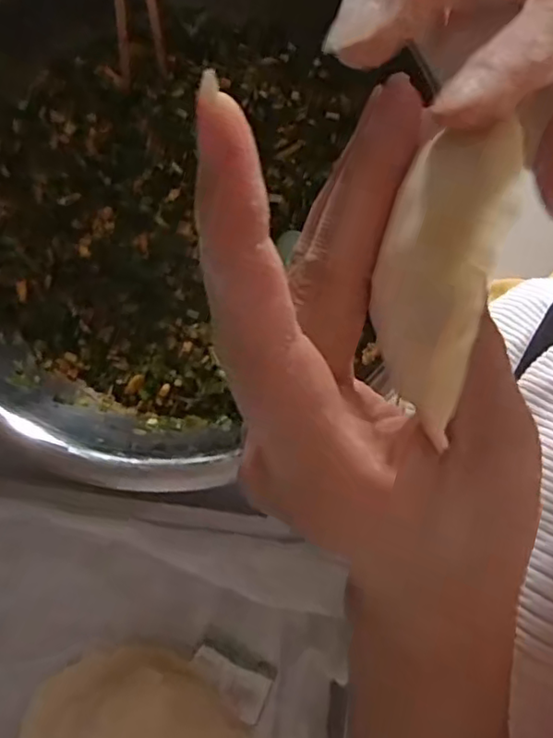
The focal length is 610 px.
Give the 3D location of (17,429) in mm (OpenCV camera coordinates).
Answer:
(-140, 29, 343)

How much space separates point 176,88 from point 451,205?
1.200ft

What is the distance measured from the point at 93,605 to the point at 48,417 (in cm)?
15.4

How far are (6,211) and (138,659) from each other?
0.309 metres

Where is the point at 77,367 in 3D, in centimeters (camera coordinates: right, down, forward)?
(-13.5, -0.5, 42.1)

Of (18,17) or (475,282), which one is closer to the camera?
(475,282)

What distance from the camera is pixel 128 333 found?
1.384 ft

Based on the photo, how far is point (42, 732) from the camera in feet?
1.464

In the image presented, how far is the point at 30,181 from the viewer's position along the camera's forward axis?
1.362 ft

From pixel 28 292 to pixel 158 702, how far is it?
0.906 ft

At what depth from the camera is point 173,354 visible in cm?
41.5

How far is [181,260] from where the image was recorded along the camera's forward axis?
42.0cm

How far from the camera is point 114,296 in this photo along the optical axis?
43.1cm

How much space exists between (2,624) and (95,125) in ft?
1.124

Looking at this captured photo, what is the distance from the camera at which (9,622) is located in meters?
0.441

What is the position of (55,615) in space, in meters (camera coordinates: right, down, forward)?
(-0.148, 0.159, 0.446)

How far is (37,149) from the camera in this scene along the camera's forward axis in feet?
1.353

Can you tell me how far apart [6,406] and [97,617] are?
17.7 centimetres

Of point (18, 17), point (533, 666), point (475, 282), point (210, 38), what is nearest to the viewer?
point (475, 282)

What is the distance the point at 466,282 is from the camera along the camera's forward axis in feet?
0.383

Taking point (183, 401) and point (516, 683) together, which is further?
point (183, 401)

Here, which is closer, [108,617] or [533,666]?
[533,666]

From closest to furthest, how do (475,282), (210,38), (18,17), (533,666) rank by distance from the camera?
(475,282)
(533,666)
(18,17)
(210,38)
